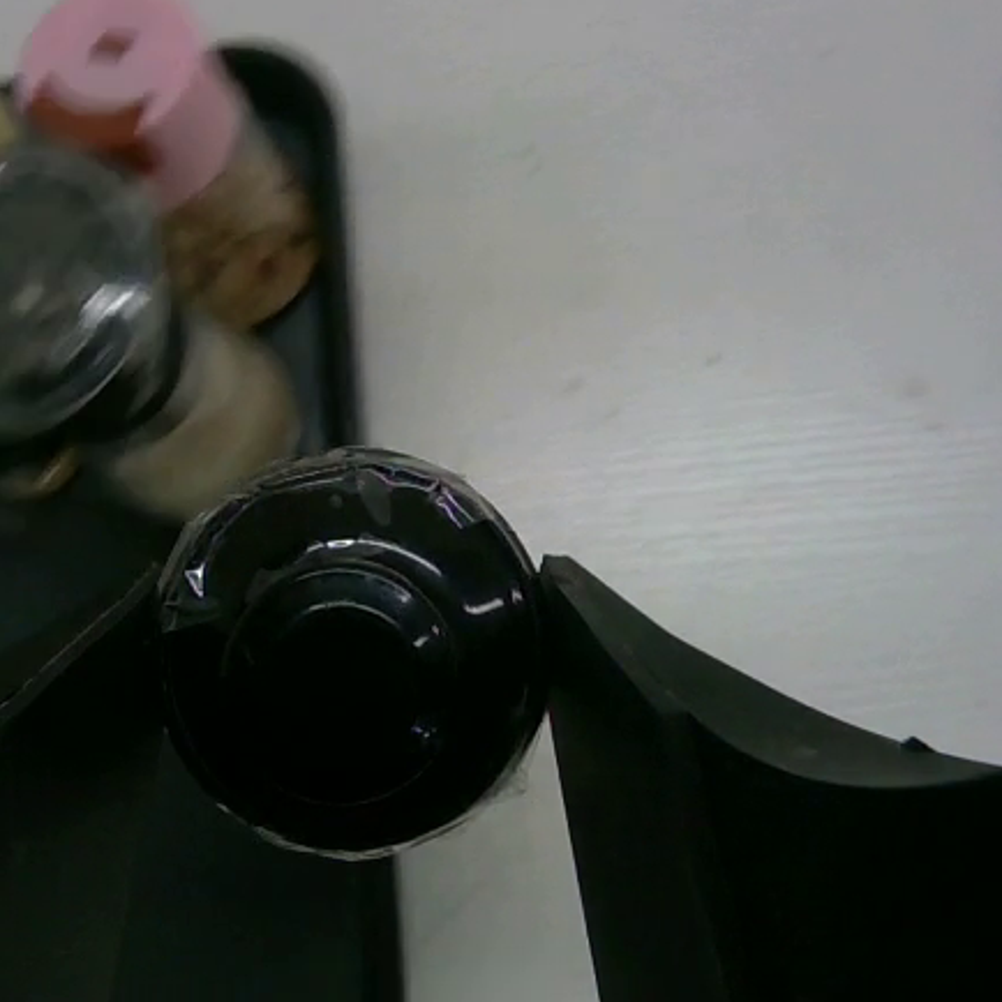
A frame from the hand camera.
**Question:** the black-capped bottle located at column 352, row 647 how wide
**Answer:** Approximately 5.2 cm.

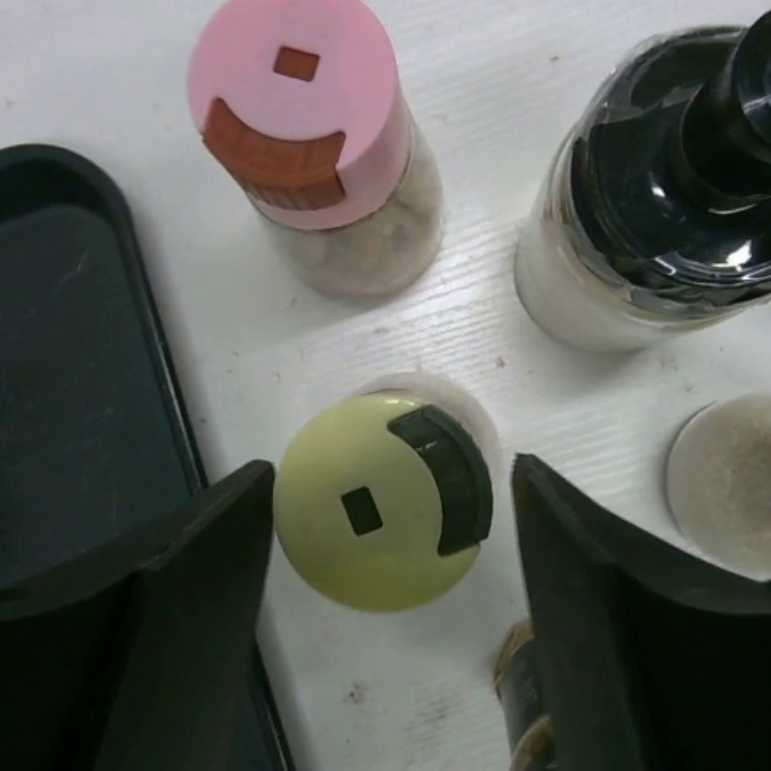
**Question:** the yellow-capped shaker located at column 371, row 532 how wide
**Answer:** Approximately 4.6 cm.

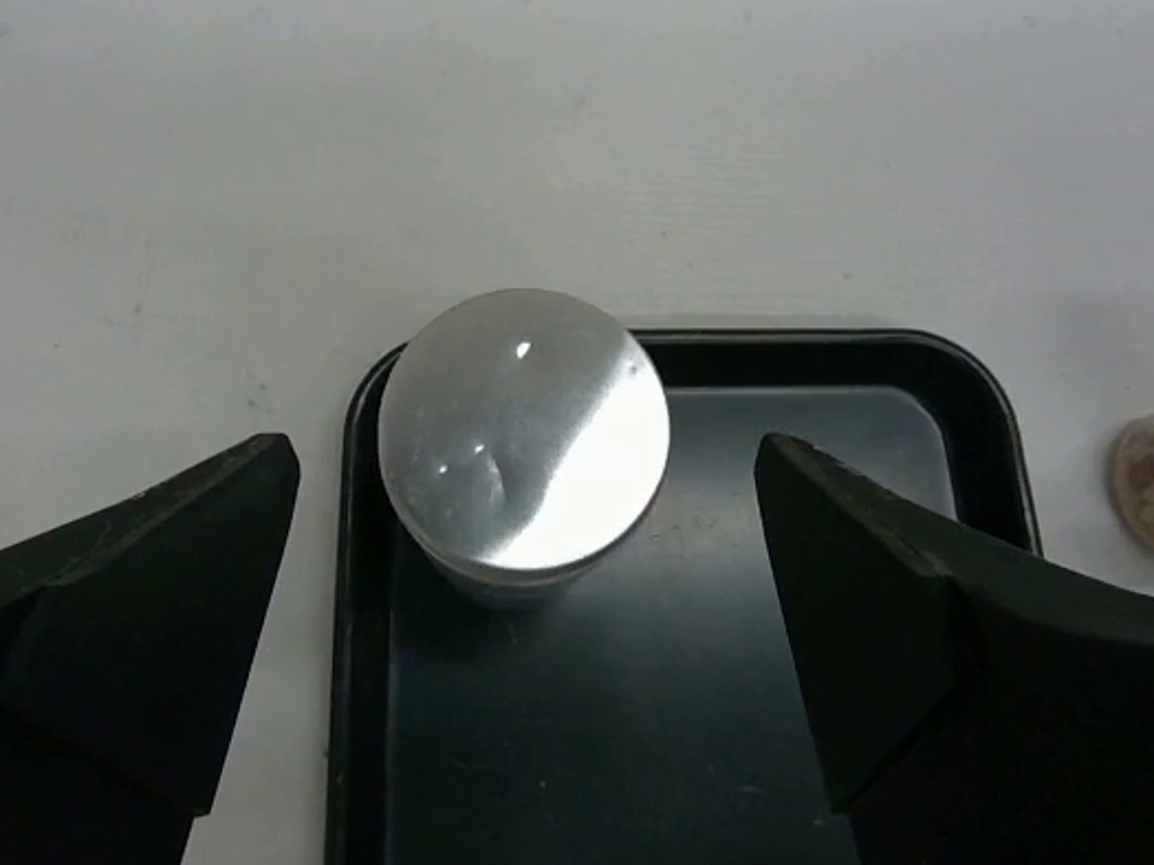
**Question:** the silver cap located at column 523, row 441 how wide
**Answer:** Approximately 5.9 cm.

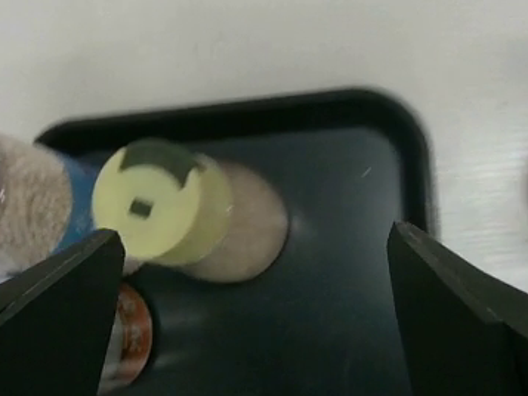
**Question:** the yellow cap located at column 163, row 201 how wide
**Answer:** Approximately 5.6 cm.

